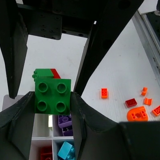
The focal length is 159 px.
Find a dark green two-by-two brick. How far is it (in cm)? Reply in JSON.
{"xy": [52, 96], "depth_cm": 13.6}
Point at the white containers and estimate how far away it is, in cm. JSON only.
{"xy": [45, 128], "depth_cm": 42.2}
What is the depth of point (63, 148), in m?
0.32
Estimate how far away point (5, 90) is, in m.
0.52
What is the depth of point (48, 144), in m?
0.34
